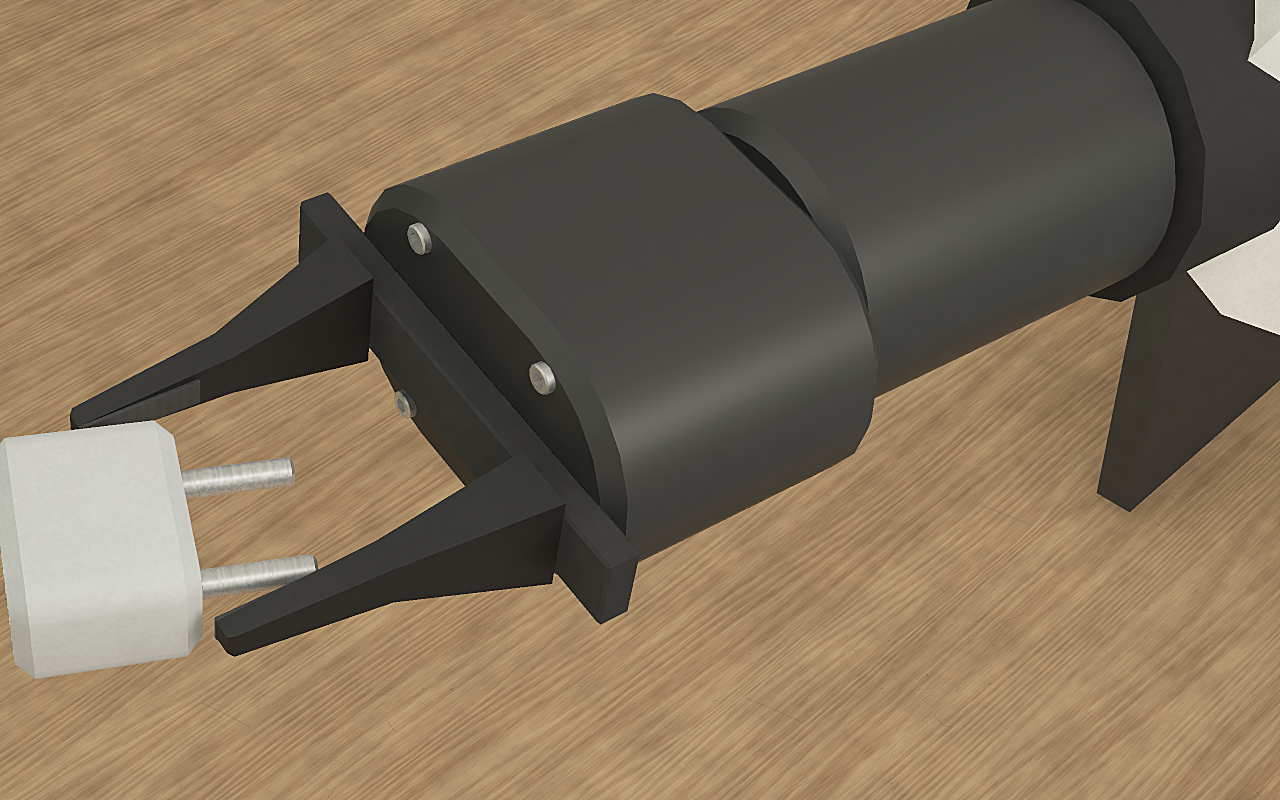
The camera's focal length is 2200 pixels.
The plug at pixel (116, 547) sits 30.7 centimetres from the camera.
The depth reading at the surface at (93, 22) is 264.5 centimetres.
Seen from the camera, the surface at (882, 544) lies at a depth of 199.8 centimetres.
